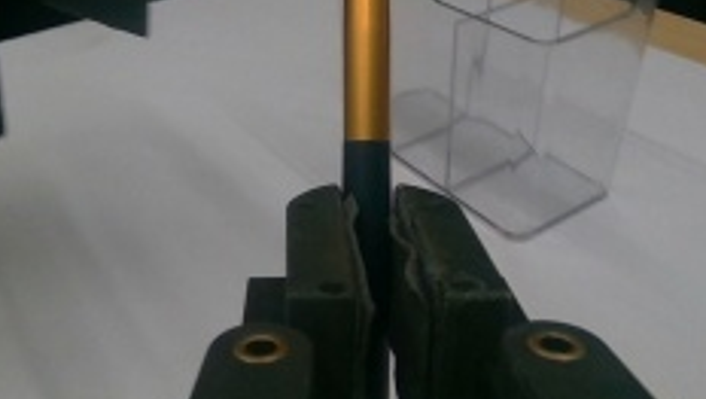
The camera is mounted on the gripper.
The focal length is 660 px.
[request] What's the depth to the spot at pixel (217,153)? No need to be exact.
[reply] Roughly 13 in from the viewpoint.
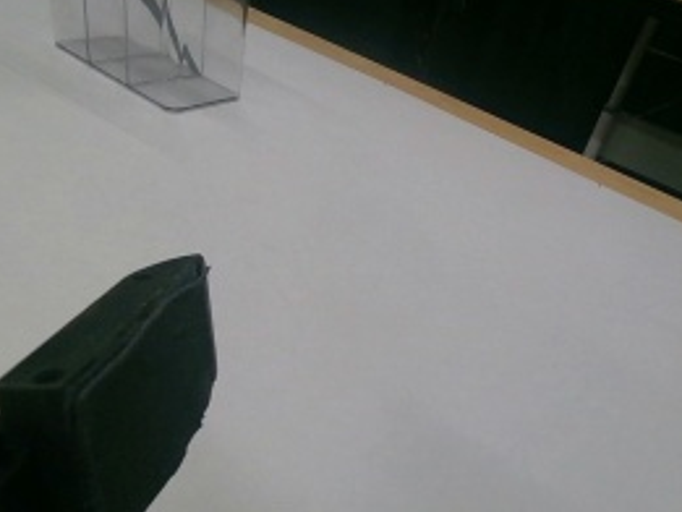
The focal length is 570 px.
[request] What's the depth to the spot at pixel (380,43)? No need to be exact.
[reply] Roughly 65 in from the viewpoint.
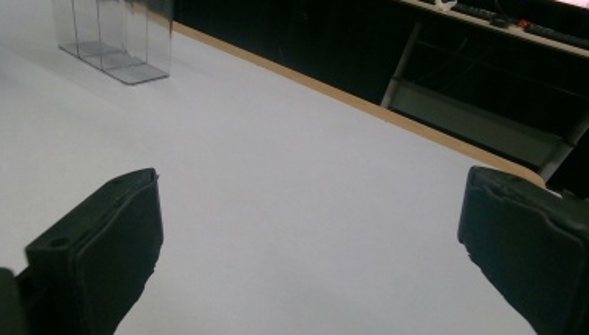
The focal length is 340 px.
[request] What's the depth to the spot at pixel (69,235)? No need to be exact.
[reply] Roughly 2 in from the viewpoint.
